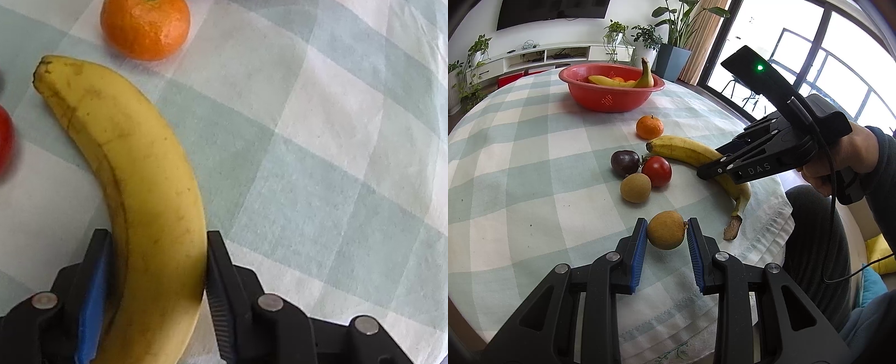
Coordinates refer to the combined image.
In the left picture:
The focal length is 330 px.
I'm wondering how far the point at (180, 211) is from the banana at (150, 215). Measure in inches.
0.4 in
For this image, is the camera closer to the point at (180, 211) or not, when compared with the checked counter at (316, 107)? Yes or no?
Yes
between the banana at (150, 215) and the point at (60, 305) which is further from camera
The banana at (150, 215)
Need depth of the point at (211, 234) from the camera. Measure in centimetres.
11.7 cm
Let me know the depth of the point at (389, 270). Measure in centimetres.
15.8 cm
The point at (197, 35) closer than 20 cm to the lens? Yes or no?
Yes
